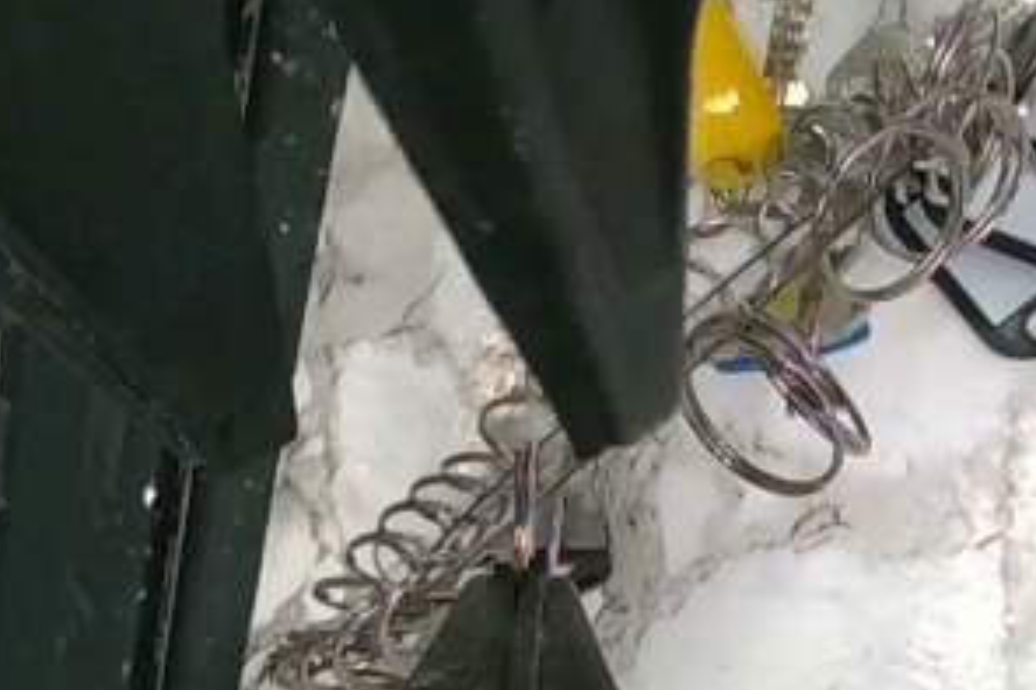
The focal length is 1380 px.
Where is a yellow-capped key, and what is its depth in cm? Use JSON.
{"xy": [729, 106], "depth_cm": 27.0}
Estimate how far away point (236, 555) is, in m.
0.33
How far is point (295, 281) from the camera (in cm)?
31.2
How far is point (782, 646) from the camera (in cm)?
30.4
